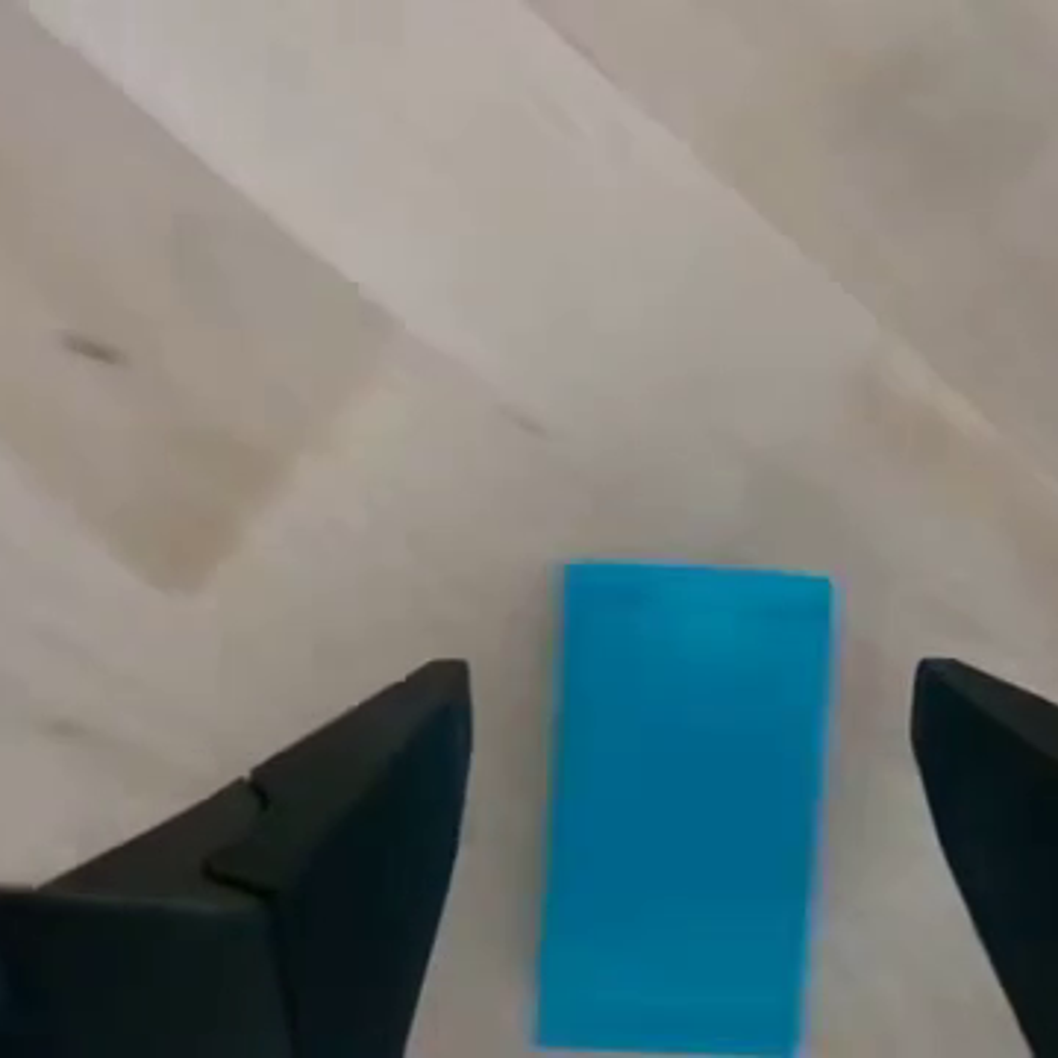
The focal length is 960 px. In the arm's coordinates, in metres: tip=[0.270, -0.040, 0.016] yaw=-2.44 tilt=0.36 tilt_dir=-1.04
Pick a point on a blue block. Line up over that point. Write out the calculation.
Blue block: at (695, 645)
Spot straight below the gripper: (659, 665)
Error right in the picture ≈ 0.005 m
Error up in the picture ≈ 0.003 m
Picture right, in the arm's axes = (cos(yaw), sin(yaw)) = (cos(-2.44), sin(-2.44)) = (-0.764, -0.645)
Picture up, in the arm's axes = (-sin(yaw), cos(yaw)) = (0.645, -0.764)
Move = error right * picture right + error up * picture up = 0.005 * (-0.764, -0.645) + 0.003 * (0.645, -0.764) = (-0.002, -0.006) m
Target = tip + move = (0.270, -0.040) + (-0.002, -0.006) = (0.268, -0.046) m
Length of the move = sqrt((-0.002)^2 + (-0.006)^2) = 0.006 m
Lined up before moving (within 0.02 m)? 0.006 < 0.02, so yes
